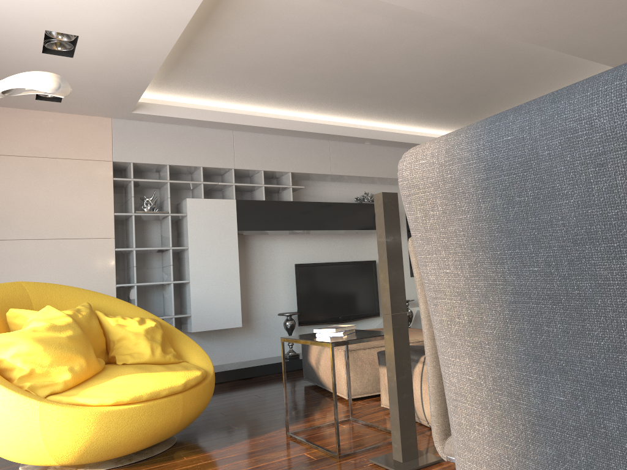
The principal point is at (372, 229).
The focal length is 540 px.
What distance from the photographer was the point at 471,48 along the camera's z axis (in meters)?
4.40

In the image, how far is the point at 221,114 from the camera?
17.3 ft

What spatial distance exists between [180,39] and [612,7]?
117 inches

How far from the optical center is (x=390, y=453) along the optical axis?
8.51 ft

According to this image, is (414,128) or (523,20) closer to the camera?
(523,20)

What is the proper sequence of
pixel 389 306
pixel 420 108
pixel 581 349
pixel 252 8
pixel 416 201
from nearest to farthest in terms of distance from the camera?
pixel 581 349 < pixel 416 201 < pixel 389 306 < pixel 252 8 < pixel 420 108

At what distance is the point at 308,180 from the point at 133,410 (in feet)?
13.3

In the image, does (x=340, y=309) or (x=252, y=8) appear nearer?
(x=252, y=8)

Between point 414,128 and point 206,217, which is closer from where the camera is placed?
point 206,217

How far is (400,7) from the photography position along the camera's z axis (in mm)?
3669

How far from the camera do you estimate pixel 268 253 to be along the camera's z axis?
6.01 meters

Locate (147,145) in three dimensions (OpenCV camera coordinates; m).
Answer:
(-2.11, -0.79, 5.05)

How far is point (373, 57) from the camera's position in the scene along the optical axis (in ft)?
14.6

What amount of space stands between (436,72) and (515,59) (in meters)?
0.69

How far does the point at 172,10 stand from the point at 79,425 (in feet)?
7.49

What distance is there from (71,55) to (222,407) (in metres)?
2.69

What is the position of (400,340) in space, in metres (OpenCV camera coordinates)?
(0.13, 0.52, 2.53)

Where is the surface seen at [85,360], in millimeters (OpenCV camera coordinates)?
(-1501, 685, 2812)

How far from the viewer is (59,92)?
2.08 meters

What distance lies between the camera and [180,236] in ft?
17.6

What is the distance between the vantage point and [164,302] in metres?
5.26

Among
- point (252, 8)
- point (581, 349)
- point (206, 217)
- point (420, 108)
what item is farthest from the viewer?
point (420, 108)

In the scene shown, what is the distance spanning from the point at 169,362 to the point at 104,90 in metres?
2.27
